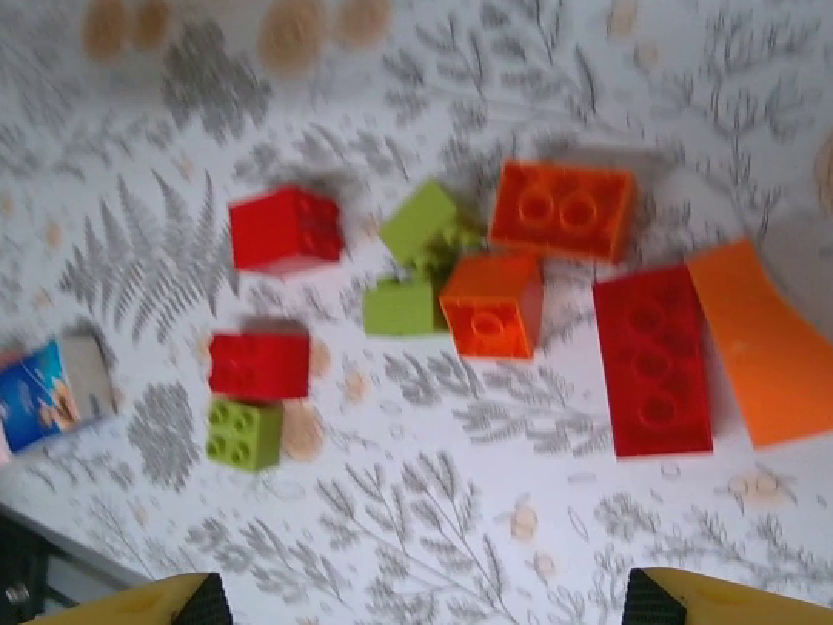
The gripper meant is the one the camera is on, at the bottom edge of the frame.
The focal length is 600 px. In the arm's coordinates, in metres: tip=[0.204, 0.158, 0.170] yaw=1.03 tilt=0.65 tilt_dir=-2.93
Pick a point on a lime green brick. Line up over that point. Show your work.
Lime green brick: at (247, 431)
Spot straight below the gripper: (611, 463)
Offset right in the picture ≈ -0.166 m
Offset up in the picture ≈ 0.011 m
Picture right, in the arm's axes = (cos(yaw), sin(yaw)) = (cos(1.03), sin(1.03)) = (0.515, 0.857)
Picture up, in the arm's axes = (-sin(yaw), cos(yaw)) = (-0.857, 0.515)
Move = offset right × picture right + offset up × picture up = -0.166 × (0.515, 0.857) + 0.011 × (-0.857, 0.515) = (-0.095, -0.137) m
New position = tip + move = (0.204, 0.158) + (-0.095, -0.137) = (0.109, 0.021) m
Length of the move = √((-0.095)² + (-0.137)²) = 0.167 m
Lined up before moving (within 0.02 m)? 0.167 ≥ 0.02, so no
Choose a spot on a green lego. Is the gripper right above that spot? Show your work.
Green lego: at (431, 222)
Spot straight below the gripper: (611, 463)
Offset right in the picture ≈ -0.059 m
Offset up in the picture ≈ 0.094 m
Picture right, in the arm's axes = (cos(yaw), sin(yaw)) = (cos(1.03), sin(1.03)) = (0.515, 0.857)
Picture up, in the arm's axes = (-sin(yaw), cos(yaw)) = (-0.857, 0.515)
Move = offset right × picture right + offset up × picture up = -0.059 × (0.515, 0.857) + 0.094 × (-0.857, 0.515) = (-0.111, -0.002) m
New position = tip + move = (0.204, 0.158) + (-0.111, -0.002) = (0.093, 0.156) m
Length of the move = √((-0.111)² + (-0.002)²) = 0.111 m
Lined up (within 0.02 m)? 0.111 ≥ 0.02, so no
